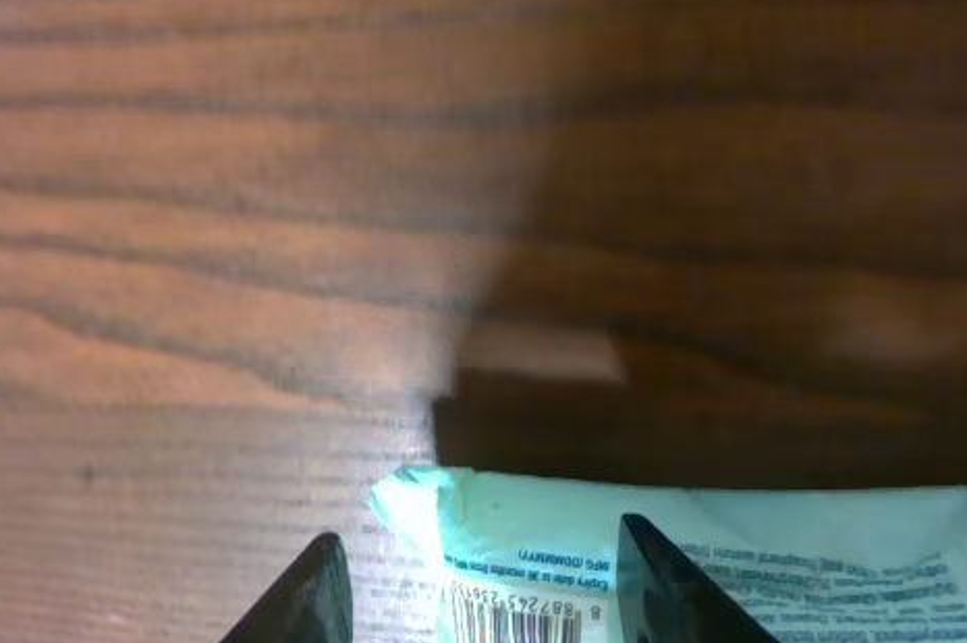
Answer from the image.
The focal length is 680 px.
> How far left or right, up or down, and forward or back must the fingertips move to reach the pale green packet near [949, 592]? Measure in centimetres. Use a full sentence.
Relative to the gripper's fingertips, the pale green packet near [949, 592] is positioned 7.2 cm right, 0.4 cm down and 0.3 cm forward.
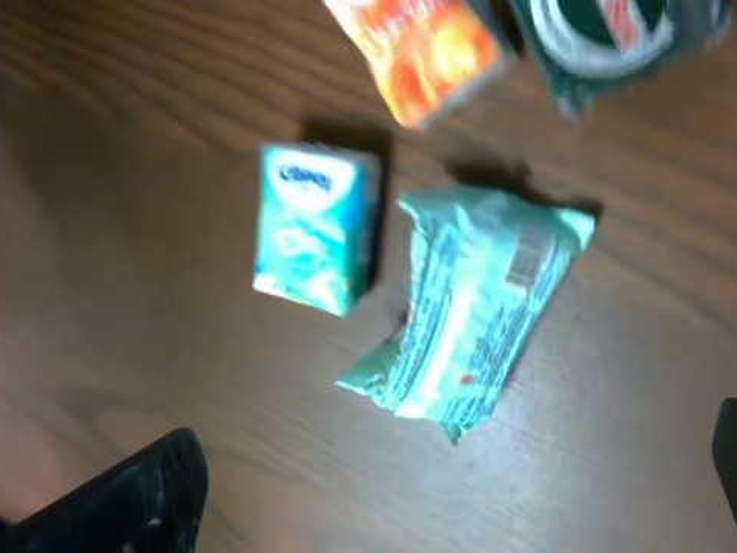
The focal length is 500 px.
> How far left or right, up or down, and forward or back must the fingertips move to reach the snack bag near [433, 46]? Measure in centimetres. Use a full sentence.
Relative to the gripper's fingertips, the snack bag near [433, 46] is positioned 0.5 cm left, 7.1 cm up and 13.6 cm forward.
